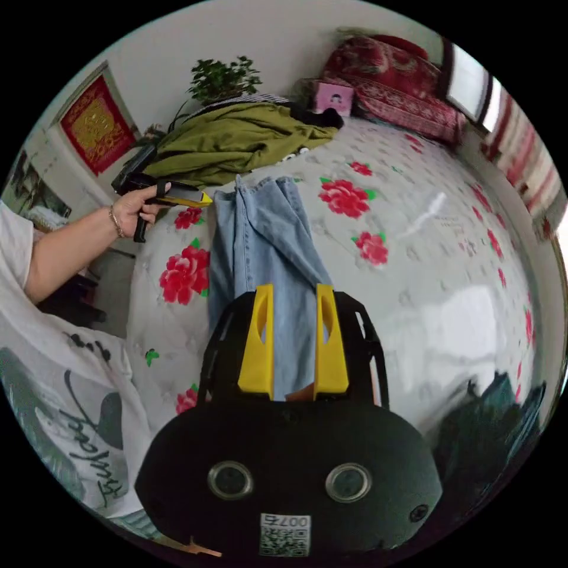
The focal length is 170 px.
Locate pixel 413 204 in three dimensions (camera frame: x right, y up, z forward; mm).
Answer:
(397, 268, 376)

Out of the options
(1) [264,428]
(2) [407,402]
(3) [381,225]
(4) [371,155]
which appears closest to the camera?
(1) [264,428]

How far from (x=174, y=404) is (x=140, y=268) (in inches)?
12.90

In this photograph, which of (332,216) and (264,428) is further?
(332,216)

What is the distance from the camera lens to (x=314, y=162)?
430mm

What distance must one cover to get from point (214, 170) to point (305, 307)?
0.449m

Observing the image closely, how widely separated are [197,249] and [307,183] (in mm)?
331

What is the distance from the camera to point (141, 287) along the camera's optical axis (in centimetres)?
31.2

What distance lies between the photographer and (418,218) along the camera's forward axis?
35.8 cm

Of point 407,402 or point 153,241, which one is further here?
point 153,241

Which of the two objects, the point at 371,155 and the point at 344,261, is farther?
the point at 371,155

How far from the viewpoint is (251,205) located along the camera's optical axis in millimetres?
335

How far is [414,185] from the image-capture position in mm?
410

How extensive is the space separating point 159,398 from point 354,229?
1.800ft

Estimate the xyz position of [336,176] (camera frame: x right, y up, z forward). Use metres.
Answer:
(0.156, 0.337, 0.404)

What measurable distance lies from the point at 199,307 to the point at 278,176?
0.401 meters

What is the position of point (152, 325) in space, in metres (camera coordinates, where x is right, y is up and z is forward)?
(-0.275, -0.070, 0.283)

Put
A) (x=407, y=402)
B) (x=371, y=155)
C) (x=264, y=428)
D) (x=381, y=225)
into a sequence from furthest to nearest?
(x=371, y=155) > (x=381, y=225) > (x=407, y=402) > (x=264, y=428)

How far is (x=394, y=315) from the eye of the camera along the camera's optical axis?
0.917 ft

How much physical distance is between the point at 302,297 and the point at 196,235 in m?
0.287

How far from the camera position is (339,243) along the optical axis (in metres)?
0.330

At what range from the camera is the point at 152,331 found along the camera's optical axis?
28.0cm

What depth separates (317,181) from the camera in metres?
0.396
